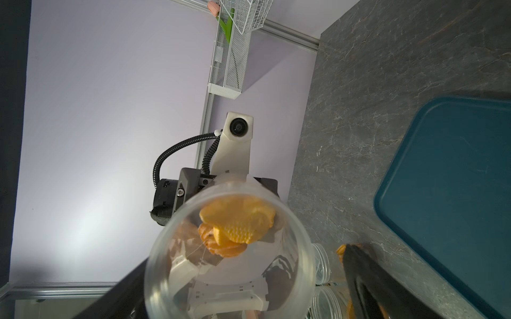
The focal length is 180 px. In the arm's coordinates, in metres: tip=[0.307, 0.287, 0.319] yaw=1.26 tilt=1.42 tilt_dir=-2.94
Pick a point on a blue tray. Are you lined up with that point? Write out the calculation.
Blue tray: pixel (442, 197)
Where the gripper would land if it went straight down: right of the picture
Offset right in the picture: about -0.058 m
Offset up in the picture: about 0.088 m
Picture right, in the arm's axes = (cos(yaw), sin(yaw)) = (cos(1.26), sin(1.26)) = (0.306, 0.952)
Picture up, in the arm's axes = (-sin(yaw), cos(yaw)) = (-0.952, 0.306)
Move = offset right * picture right + offset up * picture up = -0.058 * (0.306, 0.952) + 0.088 * (-0.952, 0.306) = (-0.102, -0.028) m
Target = tip + move = (0.307, 0.287) + (-0.102, -0.028) = (0.205, 0.259) m
Distance to move = sqrt((-0.102)^2 + (-0.028)^2) = 0.106 m
Lined up (within 0.02 m)? 0.106 >= 0.02, so no
